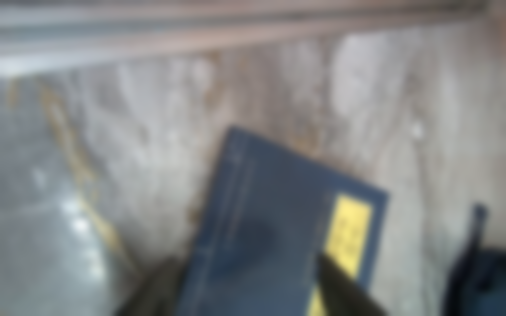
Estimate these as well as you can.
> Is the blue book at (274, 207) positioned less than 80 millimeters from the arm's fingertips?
Yes.
